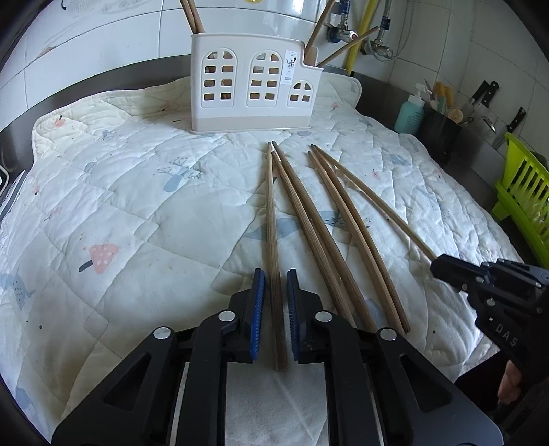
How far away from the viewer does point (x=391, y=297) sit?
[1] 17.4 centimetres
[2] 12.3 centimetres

2

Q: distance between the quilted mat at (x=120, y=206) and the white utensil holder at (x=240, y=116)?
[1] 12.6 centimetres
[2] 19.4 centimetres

2

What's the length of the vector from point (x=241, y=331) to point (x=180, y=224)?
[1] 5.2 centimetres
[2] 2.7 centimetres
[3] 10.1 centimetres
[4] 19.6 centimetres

3

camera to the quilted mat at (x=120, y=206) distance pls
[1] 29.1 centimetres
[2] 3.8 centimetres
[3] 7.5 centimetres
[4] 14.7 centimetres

4

